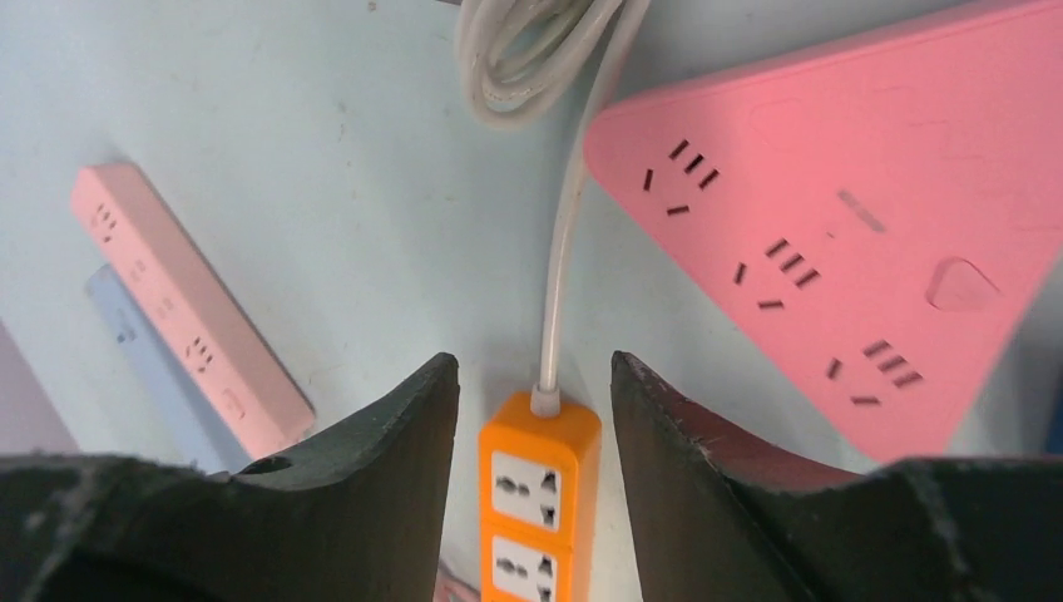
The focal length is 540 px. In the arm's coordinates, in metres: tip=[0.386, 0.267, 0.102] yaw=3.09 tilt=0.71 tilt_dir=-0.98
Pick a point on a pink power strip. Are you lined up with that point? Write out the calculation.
Pink power strip: pixel (174, 287)
Going straight down, the gripper lands at: (632, 283)
Gap right in the image ≈ -0.263 m
Gap up in the image ≈ -0.029 m
Image right, in the arm's axes = (cos(yaw), sin(yaw)) = (cos(3.09), sin(3.09)) = (-0.999, 0.052)
Image up, in the arm's axes = (-sin(yaw), cos(yaw)) = (-0.052, -0.999)
Move = gap right × image right + gap up × image up = -0.263 × (-0.999, 0.052) + (-0.029) × (-0.052, -0.999) = (0.264, 0.015) m
Goal = tip + move = (0.386, 0.267) + (0.264, 0.015) = (0.650, 0.282) m
Distance to move = √(0.264² + 0.015²) = 0.264 m
Lined up (within 0.02 m)? 0.264 ≥ 0.02, so no
